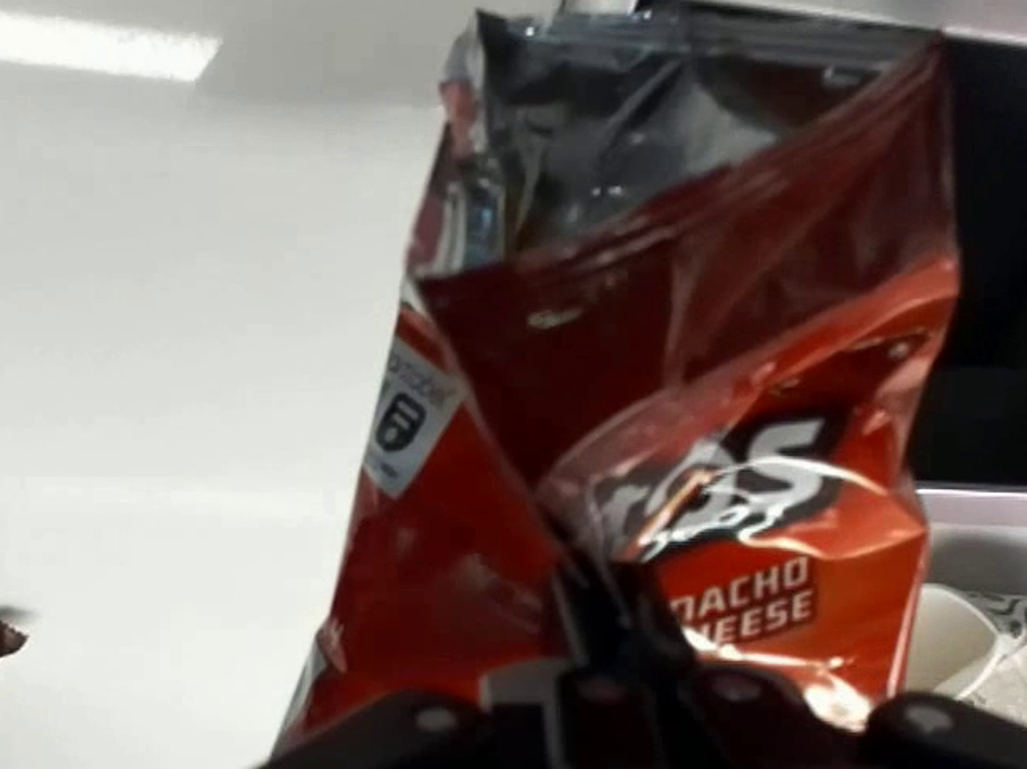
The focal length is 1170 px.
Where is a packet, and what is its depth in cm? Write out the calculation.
Location: (755, 420)
Edges: (387, 364), (912, 427)
Span in pixels = sqrt((912 - 387)^2 + (427 - 364)^2) = 529 px
Actual span ≈ 6.9 cm
Depth = focal length * actual span / span in pixels = 1170 * 6.9 / 529 = 15.3 cm
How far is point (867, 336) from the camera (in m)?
0.146
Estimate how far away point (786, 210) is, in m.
0.145
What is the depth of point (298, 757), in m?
0.113
